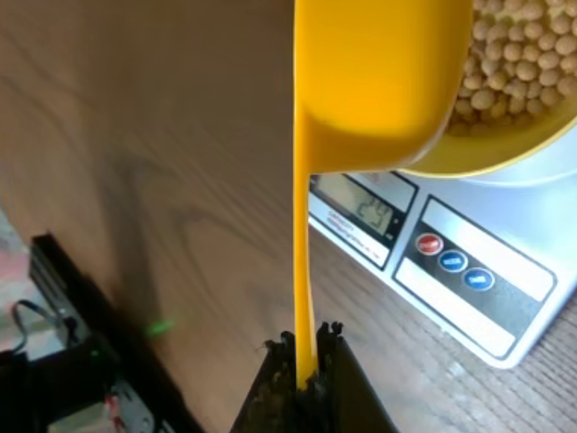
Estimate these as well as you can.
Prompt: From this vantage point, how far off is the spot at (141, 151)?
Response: I'd estimate 17.5 in.

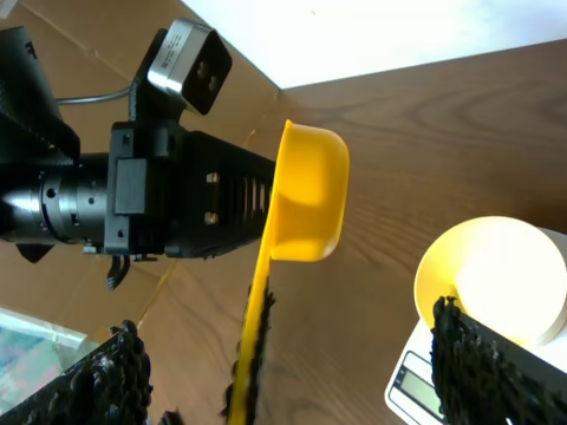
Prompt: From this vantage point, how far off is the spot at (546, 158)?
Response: I'd estimate 16.3 in.

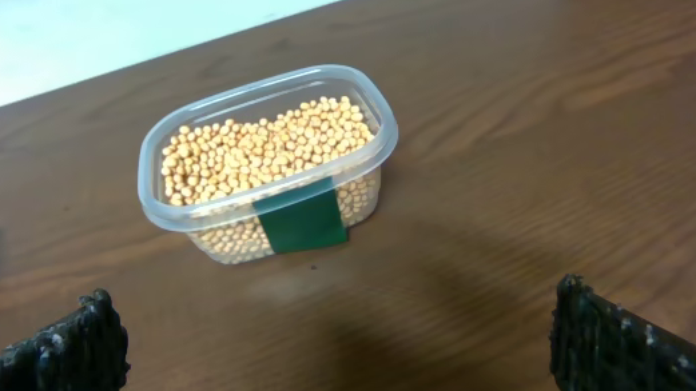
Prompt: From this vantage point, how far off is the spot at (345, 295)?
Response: I'd estimate 10.3 in.

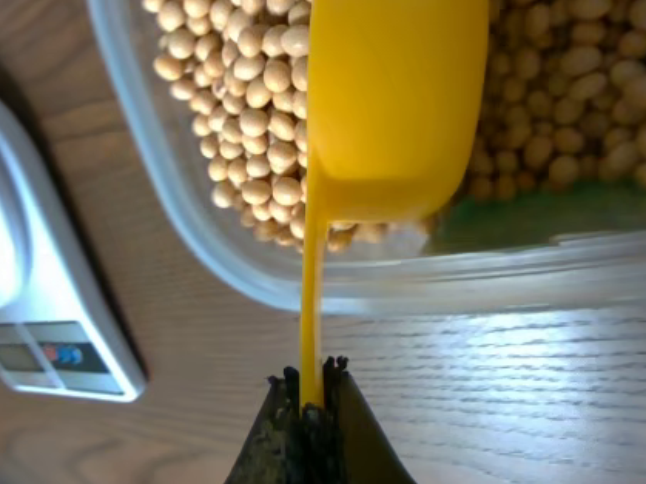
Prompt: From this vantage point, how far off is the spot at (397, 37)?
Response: I'd estimate 3.2 in.

